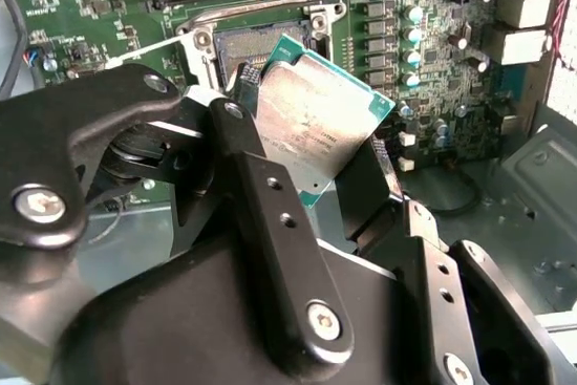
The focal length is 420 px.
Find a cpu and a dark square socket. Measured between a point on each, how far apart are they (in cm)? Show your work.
Cpu: at (317, 116), depth: about 14.8 cm
Dark square socket: at (260, 48), depth: about 25.8 cm
Difference in the image plane: about 6.7 cm
Depth difference = 25.8 - 14.8 = 11.0 cm
Total distance = sqrt(difference in the image plane^2 + depth difference^2) = sqrt(6.7^2 + 11.0^2) = 12.9 cm
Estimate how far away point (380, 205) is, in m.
0.136
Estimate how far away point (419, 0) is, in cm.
24.9
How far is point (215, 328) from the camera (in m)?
0.064
